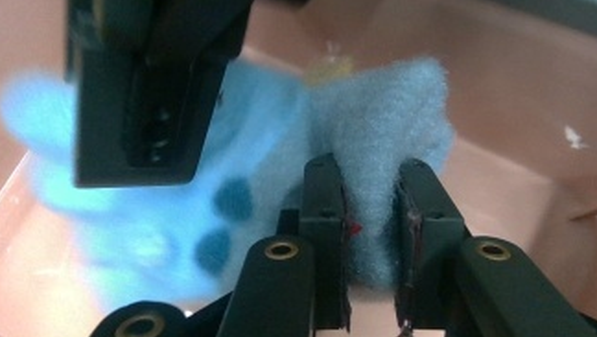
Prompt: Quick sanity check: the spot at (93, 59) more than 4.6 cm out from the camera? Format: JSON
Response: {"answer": true}

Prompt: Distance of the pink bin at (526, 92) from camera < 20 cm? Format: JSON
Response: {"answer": true}

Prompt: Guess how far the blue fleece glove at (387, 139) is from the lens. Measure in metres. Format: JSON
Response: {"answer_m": 0.093}

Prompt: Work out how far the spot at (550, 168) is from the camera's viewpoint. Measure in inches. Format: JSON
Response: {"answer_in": 5.7}

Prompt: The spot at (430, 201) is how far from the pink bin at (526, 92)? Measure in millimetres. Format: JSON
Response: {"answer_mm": 68}

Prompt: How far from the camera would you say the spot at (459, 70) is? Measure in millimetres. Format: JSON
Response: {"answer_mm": 128}

